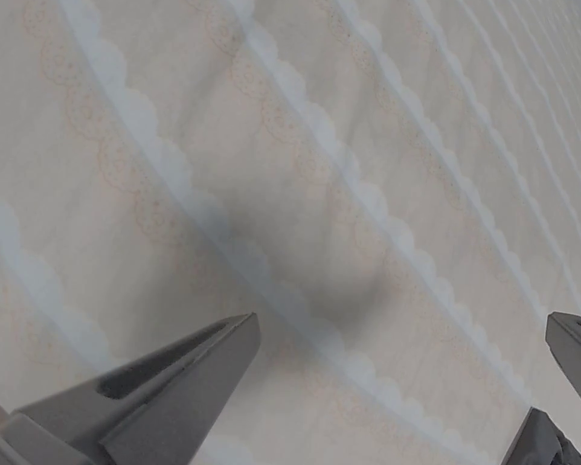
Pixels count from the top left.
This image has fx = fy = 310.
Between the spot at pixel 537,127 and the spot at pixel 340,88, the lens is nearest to the spot at pixel 340,88.
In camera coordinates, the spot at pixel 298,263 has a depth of 16.6 cm.
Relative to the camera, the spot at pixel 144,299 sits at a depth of 14.1 cm.
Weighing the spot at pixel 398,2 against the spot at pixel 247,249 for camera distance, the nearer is the spot at pixel 247,249.
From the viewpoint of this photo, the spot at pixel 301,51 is 16.6 cm away.
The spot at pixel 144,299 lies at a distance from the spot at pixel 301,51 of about 15.1 cm.
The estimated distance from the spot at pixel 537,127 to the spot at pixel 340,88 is 26.3 cm.
